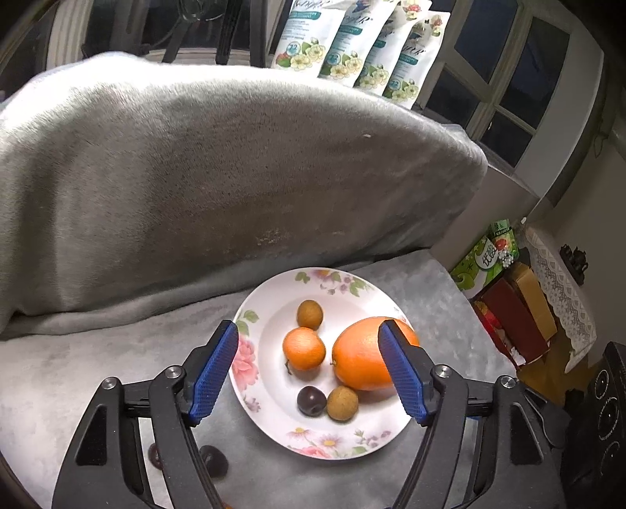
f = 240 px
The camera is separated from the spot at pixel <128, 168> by 9.4 cm.
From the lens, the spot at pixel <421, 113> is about 104.9 cm away.
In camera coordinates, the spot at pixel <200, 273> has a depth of 20.1 cm.
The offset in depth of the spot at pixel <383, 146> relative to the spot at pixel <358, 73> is -9.0 cm.
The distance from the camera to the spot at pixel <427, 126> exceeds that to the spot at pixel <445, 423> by 13.8 cm.
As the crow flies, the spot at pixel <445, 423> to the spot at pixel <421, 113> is 145.2 cm.
